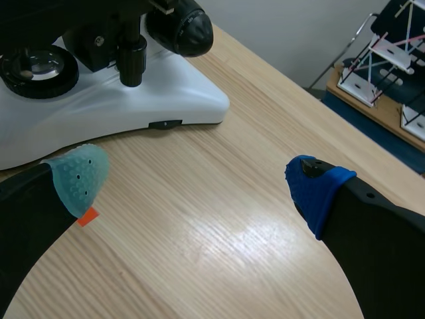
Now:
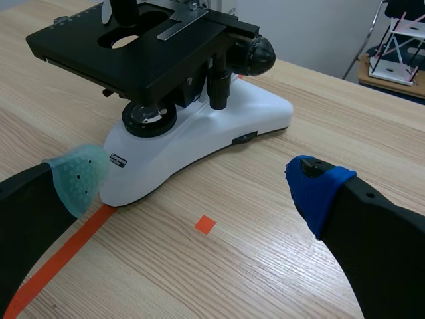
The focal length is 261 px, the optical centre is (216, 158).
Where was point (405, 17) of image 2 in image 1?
[386, 37]
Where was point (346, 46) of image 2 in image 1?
[327, 48]
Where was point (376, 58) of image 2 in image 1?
[349, 70]
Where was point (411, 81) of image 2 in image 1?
[372, 103]
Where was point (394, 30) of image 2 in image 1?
[371, 48]
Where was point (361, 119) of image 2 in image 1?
[301, 133]
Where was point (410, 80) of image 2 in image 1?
[372, 101]
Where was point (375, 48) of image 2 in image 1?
[351, 60]
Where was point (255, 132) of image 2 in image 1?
[180, 121]
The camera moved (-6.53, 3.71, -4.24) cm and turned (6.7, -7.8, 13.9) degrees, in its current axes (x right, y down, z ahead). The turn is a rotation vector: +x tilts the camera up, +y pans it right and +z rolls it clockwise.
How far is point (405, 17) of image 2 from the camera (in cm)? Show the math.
Match in image 1: (386, 37)
Lens distortion: small
Corrected for the turn = (386, 37) rotated by (-6.7, 7.8, -13.9) degrees = (396, 21)
Parallax in x = 396 − 405 = -9 px, too small to triangulate
Depth ≈ 99.1 cm
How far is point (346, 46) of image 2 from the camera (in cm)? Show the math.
Match in image 1: (327, 48)
Lens distortion: small
Corrected for the turn = (327, 48) rotated by (-6.7, 7.8, -13.9) degrees = (337, 49)
Parallax in x = 337 − 346 = -9 px, too small to triangulate
Depth ≈ 133.0 cm
